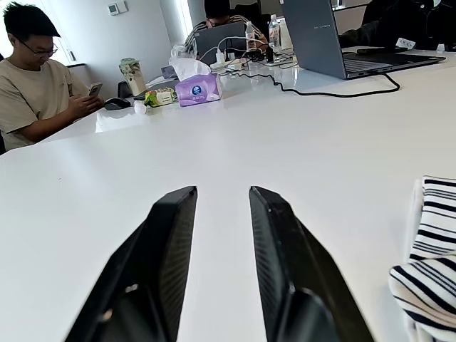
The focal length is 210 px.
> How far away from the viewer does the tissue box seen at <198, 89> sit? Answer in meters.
around 0.639 m
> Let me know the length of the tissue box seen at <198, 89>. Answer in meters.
around 0.132 m
